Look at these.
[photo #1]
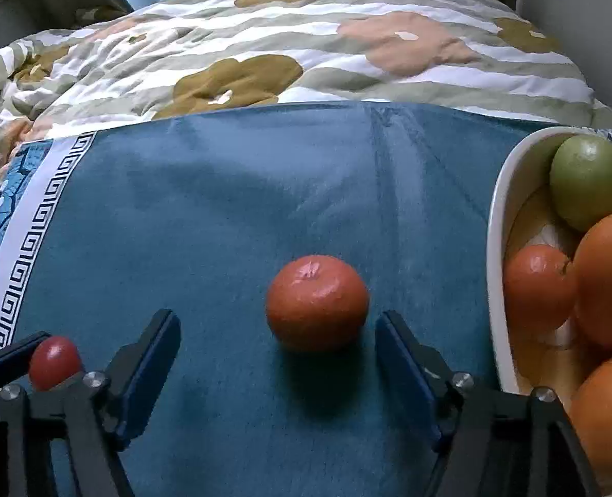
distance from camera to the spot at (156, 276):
0.146 m
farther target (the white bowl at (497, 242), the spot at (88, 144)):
The spot at (88, 144)
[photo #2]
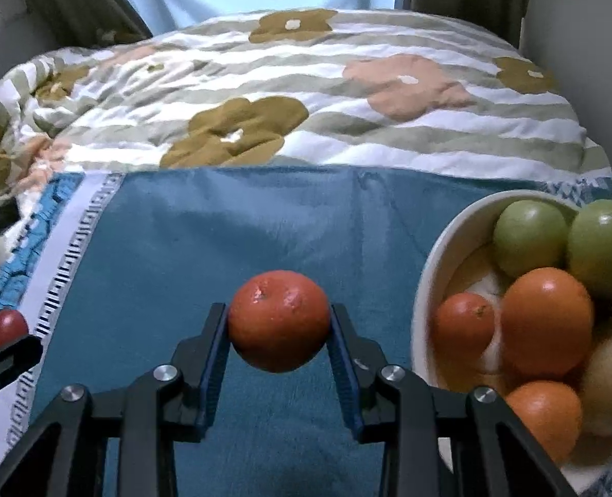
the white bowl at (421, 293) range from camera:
0.151 m
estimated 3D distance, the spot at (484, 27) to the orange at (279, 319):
1.436 m
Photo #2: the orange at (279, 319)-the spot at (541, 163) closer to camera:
The orange at (279, 319)
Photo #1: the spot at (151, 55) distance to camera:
0.613 m
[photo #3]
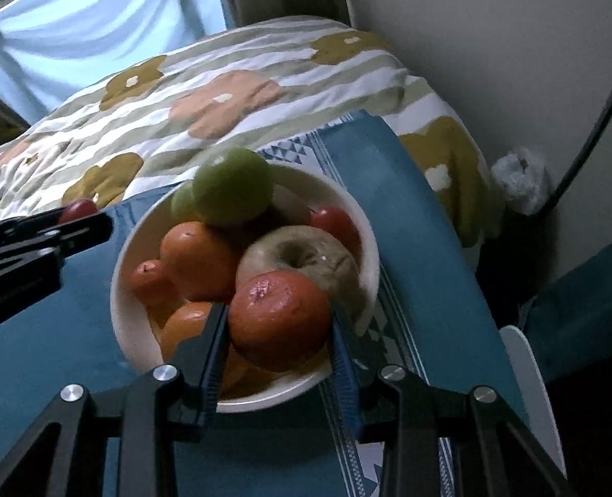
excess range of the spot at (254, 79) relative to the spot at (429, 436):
0.687 m
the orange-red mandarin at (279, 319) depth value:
0.098 m
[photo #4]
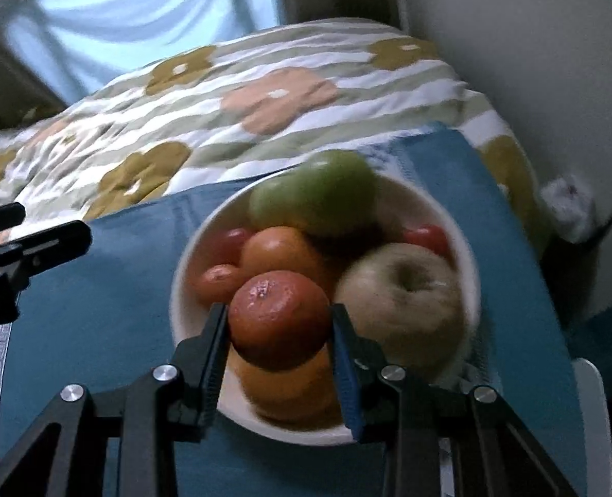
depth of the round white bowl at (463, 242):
0.191 m
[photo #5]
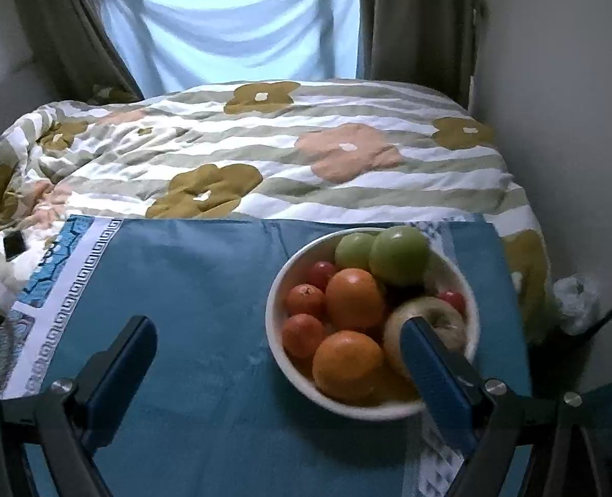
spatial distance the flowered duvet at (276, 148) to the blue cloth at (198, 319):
0.634 m
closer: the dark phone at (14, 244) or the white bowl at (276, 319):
The white bowl
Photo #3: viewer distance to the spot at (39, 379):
0.204 m
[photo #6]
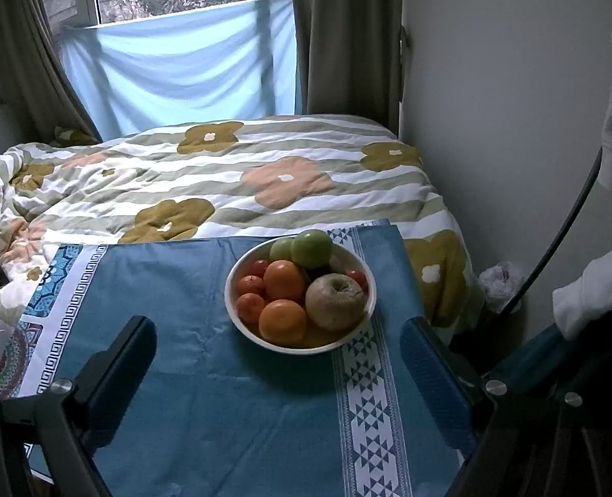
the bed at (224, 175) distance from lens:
1.009 m
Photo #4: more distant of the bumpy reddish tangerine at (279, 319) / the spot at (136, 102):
The spot at (136, 102)
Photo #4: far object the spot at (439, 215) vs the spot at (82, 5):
The spot at (82, 5)
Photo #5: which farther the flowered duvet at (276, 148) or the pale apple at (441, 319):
The flowered duvet
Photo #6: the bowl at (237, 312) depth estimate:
0.388 m
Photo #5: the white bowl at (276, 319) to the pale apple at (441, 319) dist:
0.144 m
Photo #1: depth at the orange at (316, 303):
0.103 m
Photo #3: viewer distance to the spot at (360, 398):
0.072 m
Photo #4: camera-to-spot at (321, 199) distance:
0.166 m
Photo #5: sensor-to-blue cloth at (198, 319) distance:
0.312 m
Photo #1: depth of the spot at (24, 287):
0.150 m
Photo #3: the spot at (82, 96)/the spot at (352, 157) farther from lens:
The spot at (82, 96)
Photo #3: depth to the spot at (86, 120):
0.817 m
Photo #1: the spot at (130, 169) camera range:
0.183 m
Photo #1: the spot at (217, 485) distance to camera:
0.100 m
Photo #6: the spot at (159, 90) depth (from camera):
1.405 m
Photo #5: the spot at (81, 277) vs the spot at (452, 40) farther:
The spot at (452, 40)
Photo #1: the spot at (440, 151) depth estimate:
0.164 m
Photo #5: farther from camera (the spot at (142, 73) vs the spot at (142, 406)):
The spot at (142, 73)
